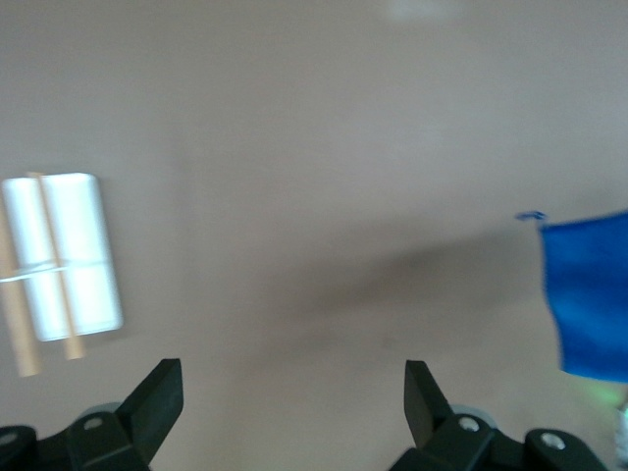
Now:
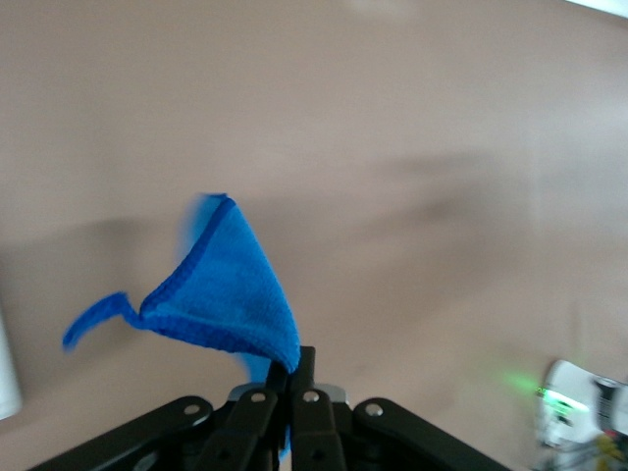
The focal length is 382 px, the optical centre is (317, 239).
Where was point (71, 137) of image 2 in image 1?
[154, 146]
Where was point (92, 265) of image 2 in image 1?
[166, 235]
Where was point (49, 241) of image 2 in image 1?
[140, 217]
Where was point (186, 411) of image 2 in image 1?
on the gripper
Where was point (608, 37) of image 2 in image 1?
out of view
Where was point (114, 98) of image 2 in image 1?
[183, 116]
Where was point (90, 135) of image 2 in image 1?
[167, 144]
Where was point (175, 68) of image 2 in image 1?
[226, 89]
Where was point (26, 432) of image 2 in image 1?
[125, 342]
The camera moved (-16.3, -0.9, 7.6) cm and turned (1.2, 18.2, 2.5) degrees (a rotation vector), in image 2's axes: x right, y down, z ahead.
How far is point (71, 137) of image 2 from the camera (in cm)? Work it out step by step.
Same point in image 1: (154, 146)
Lens distortion: small
Corrected for the turn = (154, 146) rotated by (-1.2, -18.2, -2.5) degrees = (-22, 146)
Shift in x = -22 - 71 = -93 px
Pixels from centre = -22 - 317 = -339 px
Depth = (focal length * move right - pixels from centre * move ahead) / shift = (382 * (-16.3) - (-339) * 7.6) / (-93) = (-6226.6 - (-2576.4)) / (-93) = -3650.2 / (-93) = 39.2 cm
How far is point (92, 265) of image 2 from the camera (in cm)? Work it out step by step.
Same point in image 1: (166, 235)
Lens distortion: small
Corrected for the turn = (166, 235) rotated by (-1.2, -18.2, -2.5) degrees = (-1, 254)
Shift in x = -1 - 92 = -93 px
Pixels from centre = -1 - 317 = -318 px
Depth = (focal length * move right - pixels from centre * move ahead) / shift = (382 * (-16.3) - (-318) * 7.6) / (-93) = (-6226.6 - (-2416.8)) / (-93) = -3809.8 / (-93) = 41.0 cm
